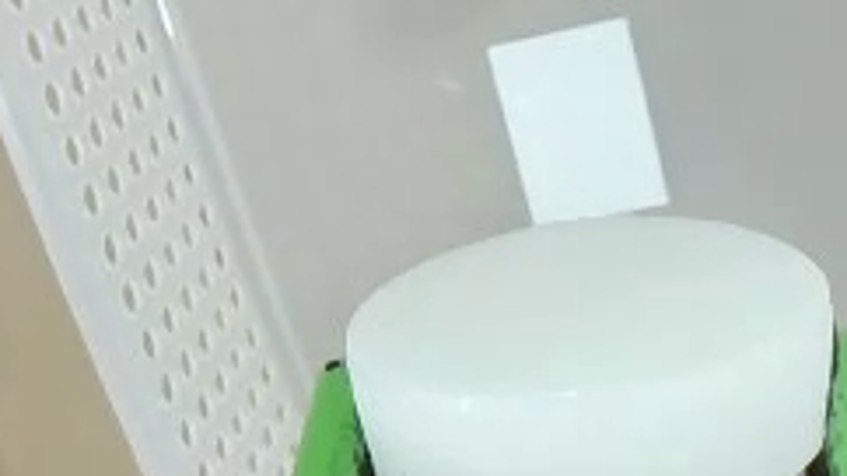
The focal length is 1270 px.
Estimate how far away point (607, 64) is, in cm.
31.8
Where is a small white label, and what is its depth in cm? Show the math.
Location: (579, 120)
Endpoints: (513, 141), (650, 109)
Span in pixels = √((650 − 513)² + (141 − 109)²) = 141 px
True span ≈ 3.6 cm
Depth = focal length × true span / span in pixels = 1270 × 3.6 / 141 = 32.4 cm
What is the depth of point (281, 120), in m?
0.323
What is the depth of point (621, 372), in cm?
12.2
